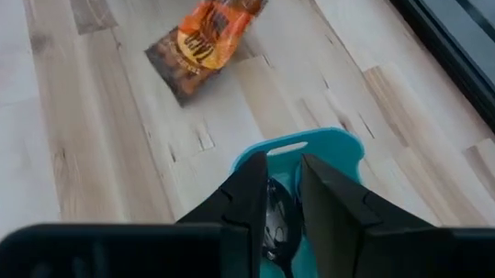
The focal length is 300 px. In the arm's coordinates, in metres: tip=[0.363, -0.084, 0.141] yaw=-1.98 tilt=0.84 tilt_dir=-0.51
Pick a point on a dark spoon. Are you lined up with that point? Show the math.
Dark spoon: pixel (282, 237)
Where the gripper would land, going straight down: (249, 222)
Error right in the picture ~ 0.024 m
Error up in the picture ~ -0.013 m
Picture right, in the arm's axes = (cos(yaw), sin(yaw)) = (cos(-1.98), sin(-1.98)) = (-0.398, -0.917)
Picture up, in the arm's axes = (-sin(yaw), cos(yaw)) = (0.917, -0.398)
Move = error right * picture right + error up * picture up = 0.024 * (-0.398, -0.917) + (-0.013) * (0.917, -0.398) = (-0.021, -0.017) m
New position = tip + move = (0.363, -0.084) + (-0.021, -0.017) = (0.342, -0.101) m
Distance to move = sqrt((-0.021)**2 + (-0.017)**2) = 0.027 m
Lined up (within 0.02 m)? 0.027 >= 0.02, so no
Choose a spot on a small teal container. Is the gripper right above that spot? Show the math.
Small teal container: pixel (329, 143)
Where the gripper would land, going straight down: (249, 222)
Error right in the picture ~ 0.056 m
Error up in the picture ~ 0.052 m
Picture right, in the arm's axes = (cos(yaw), sin(yaw)) = (cos(-1.98), sin(-1.98)) = (-0.398, -0.917)
Picture up, in the arm's axes = (-sin(yaw), cos(yaw)) = (0.917, -0.398)
Move = error right * picture right + error up * picture up = 0.056 * (-0.398, -0.917) + 0.052 * (0.917, -0.398) = (0.025, -0.072) m
New position = tip + move = (0.363, -0.084) + (0.025, -0.072) = (0.388, -0.156) m
Distance to move = sqrt(0.025**2 + (-0.072)**2) = 0.076 m
Lined up (within 0.02 m)? 0.076 >= 0.02, so no
